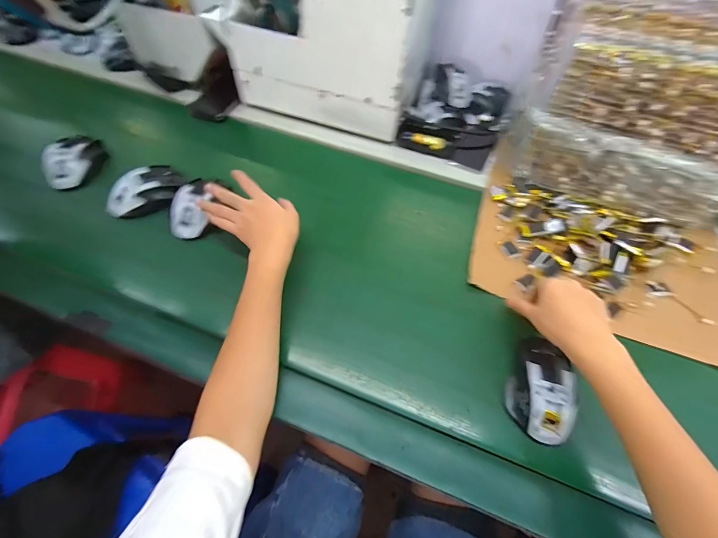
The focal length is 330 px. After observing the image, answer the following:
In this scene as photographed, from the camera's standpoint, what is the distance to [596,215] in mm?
514

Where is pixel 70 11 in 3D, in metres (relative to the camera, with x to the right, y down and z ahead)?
(-0.806, -0.718, 0.924)

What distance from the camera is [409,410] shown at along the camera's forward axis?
0.378 m

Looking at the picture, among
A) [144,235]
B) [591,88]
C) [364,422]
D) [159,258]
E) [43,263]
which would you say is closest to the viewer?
[364,422]

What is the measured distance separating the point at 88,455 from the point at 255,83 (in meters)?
0.689

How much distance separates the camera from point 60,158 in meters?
0.591

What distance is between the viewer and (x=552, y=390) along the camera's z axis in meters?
0.370

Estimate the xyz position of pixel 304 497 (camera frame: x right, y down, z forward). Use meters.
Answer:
(-0.069, 0.291, 0.423)

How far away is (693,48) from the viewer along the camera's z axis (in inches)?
16.90

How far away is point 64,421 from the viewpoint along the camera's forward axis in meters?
0.597

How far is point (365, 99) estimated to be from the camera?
1.968 feet

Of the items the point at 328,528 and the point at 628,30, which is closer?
the point at 328,528

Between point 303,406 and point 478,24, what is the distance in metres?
0.782

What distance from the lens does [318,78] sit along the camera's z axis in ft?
1.976

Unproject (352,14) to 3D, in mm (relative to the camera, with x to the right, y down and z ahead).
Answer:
(-10, -377, 490)

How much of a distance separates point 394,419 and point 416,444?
0.111ft

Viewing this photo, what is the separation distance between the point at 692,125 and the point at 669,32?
141 mm

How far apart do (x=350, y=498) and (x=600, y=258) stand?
486 millimetres

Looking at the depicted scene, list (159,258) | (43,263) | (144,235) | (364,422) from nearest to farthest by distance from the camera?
(364,422), (43,263), (144,235), (159,258)

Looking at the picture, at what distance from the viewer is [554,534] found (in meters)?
0.320

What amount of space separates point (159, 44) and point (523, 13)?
2.383 feet

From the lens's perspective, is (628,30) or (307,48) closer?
(628,30)

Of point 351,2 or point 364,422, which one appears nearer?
point 364,422
